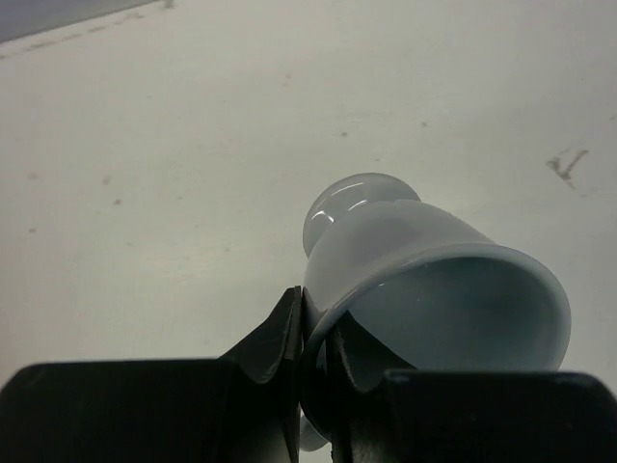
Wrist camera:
How far is the point at (152, 312) from where the picture was taken in mm? Digits only.
Answer: 381
Compared with the point at (554, 25), is the point at (490, 349) closer to the camera?
Answer: yes
Is the point at (153, 302) nearer than 200mm to the camera or not?
Answer: no
What distance is the point at (10, 149) from the camera at in mm? Digits only.
Answer: 406
Looking at this photo, what's the depth of the point at (169, 194) in mm? Digits only.
Answer: 381
Estimate how far from the lens the point at (447, 127) is. [mm] Digits only.
Answer: 347
Estimate the distance that separates the point at (490, 349) and the point at (447, 127). [mm] Digits only.
Answer: 250
